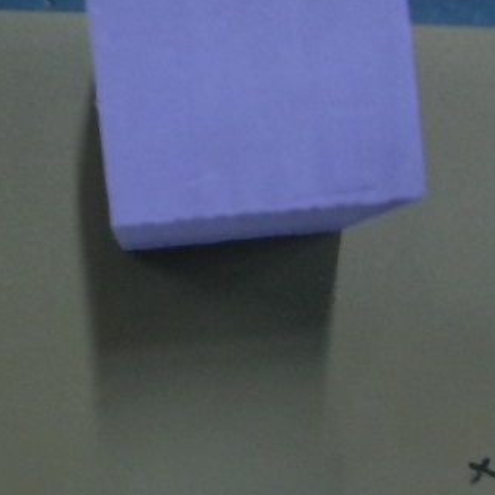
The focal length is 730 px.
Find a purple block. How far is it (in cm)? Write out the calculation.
Pixel: (259, 100)
Edges: (99, 95), (413, 65)
Size in the image = √((413 − 99)² + (95 − 65)²) = 315 px
True size ≈ 5.9 cm
Distance = focal length × true size ÷ size in the image = 730 × 5.9 ÷ 315 = 13.7 cm
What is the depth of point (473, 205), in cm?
19.7
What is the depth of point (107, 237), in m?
0.197
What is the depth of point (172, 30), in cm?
13.6
